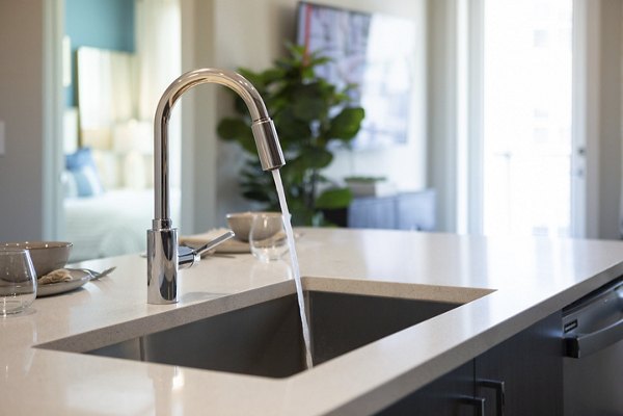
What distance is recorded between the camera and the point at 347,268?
1.89m

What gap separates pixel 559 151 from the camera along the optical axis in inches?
261

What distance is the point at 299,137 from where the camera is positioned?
4.79 meters

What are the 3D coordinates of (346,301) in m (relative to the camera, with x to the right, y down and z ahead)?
(0.07, 0.18, 1.76)

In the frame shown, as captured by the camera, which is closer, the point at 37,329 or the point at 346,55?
the point at 37,329

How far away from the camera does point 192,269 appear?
6.20 feet

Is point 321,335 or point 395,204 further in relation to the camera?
point 395,204

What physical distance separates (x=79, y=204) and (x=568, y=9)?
3816 mm

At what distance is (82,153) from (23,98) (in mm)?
3856

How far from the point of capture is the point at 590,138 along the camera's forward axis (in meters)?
6.38

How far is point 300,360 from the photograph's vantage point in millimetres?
1777

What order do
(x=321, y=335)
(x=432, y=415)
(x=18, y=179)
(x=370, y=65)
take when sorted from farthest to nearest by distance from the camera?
1. (x=370, y=65)
2. (x=18, y=179)
3. (x=321, y=335)
4. (x=432, y=415)

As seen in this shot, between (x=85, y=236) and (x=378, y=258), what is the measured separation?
4568mm

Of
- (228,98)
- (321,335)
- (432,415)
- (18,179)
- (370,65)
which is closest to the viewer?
(432,415)

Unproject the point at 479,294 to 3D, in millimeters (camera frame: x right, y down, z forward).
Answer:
(299, 154, 1602)

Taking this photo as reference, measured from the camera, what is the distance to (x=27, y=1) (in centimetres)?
391

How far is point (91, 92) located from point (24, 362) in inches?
283

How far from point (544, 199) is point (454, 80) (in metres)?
1.17

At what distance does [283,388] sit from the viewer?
3.02ft

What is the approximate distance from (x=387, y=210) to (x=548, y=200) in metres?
1.65

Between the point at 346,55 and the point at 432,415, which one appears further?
the point at 346,55

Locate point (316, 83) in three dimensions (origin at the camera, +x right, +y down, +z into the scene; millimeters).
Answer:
(25, -657, 4766)

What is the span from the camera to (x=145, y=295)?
5.06 ft
